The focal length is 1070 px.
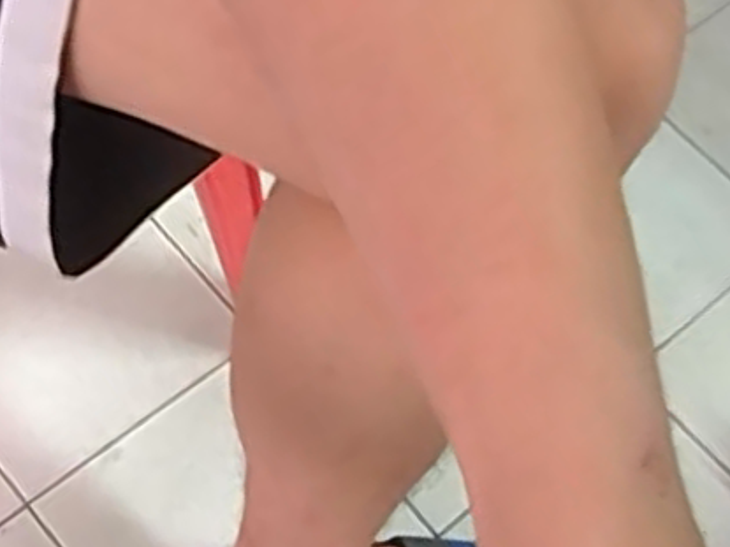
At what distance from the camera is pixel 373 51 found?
0.718 ft

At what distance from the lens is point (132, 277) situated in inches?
32.33

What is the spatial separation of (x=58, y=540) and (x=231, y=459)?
12.6cm

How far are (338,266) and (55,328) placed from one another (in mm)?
480

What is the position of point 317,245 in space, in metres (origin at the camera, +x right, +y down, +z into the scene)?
(-0.016, -0.009, 0.375)

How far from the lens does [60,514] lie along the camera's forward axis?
0.724 metres

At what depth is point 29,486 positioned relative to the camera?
73.4 centimetres

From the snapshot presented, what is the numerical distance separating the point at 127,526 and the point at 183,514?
1.50 inches

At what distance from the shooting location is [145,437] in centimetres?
75.4

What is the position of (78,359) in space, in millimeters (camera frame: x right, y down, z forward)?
(-207, 65, 784)

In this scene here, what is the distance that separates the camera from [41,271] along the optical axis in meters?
0.821

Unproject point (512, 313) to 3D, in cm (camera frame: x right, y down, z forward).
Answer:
(2.8, 0.8, 19.9)

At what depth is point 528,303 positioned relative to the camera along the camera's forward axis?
19.8 cm

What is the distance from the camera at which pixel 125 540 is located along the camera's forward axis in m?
0.717

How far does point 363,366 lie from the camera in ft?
1.291
